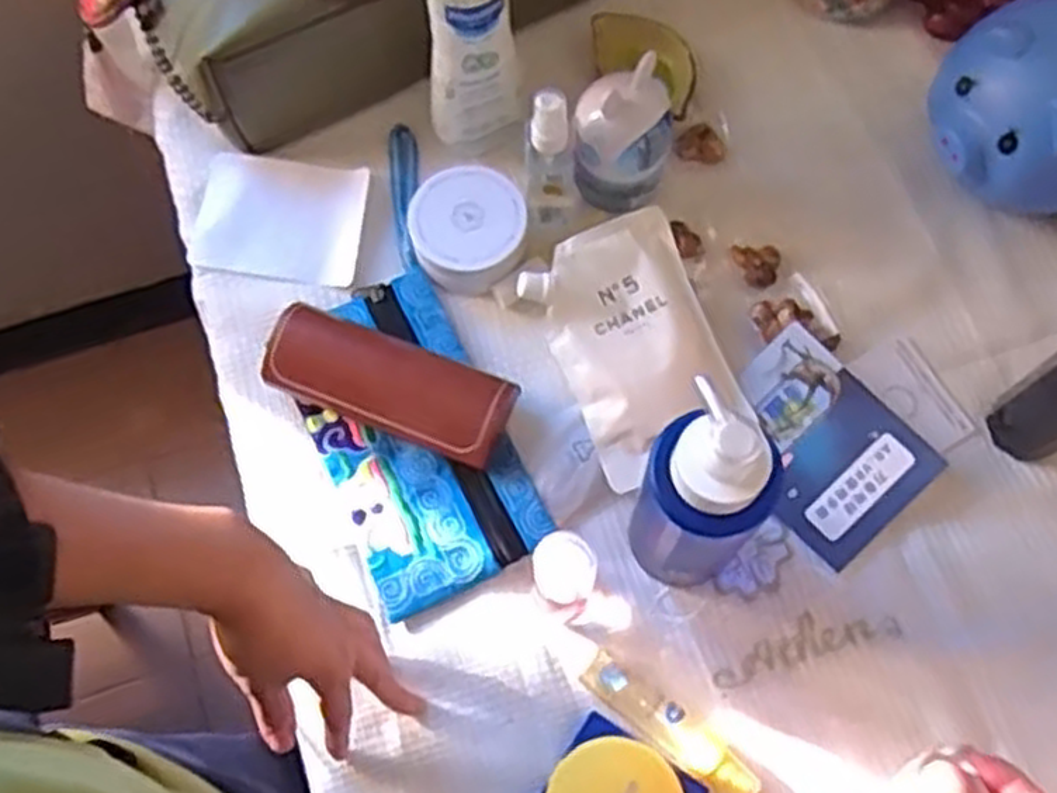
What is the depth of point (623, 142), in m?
0.632
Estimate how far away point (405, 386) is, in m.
0.633
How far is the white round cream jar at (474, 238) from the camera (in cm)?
67.9
